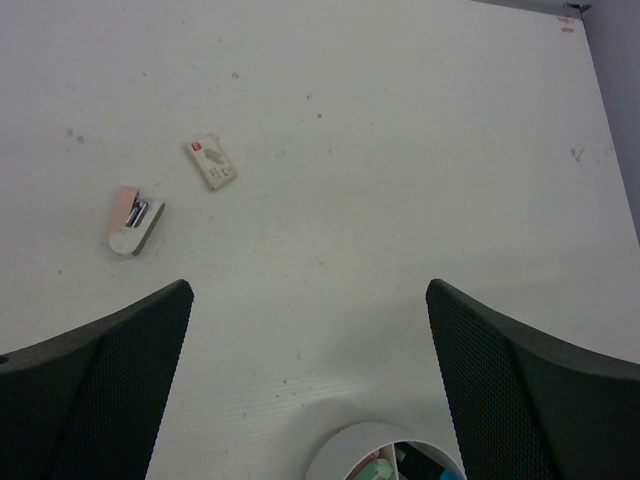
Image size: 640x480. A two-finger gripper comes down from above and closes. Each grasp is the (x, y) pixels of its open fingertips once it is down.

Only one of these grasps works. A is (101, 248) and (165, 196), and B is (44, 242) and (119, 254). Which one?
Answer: A

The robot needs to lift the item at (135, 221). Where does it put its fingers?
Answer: [[101, 212], [161, 238]]

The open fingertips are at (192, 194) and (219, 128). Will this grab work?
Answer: Yes

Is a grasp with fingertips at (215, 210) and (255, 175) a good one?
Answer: No

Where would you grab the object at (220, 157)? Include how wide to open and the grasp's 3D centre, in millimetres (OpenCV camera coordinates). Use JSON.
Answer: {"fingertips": [[189, 175], [231, 153]], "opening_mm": 53, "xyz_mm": [-125, -85, 421]}

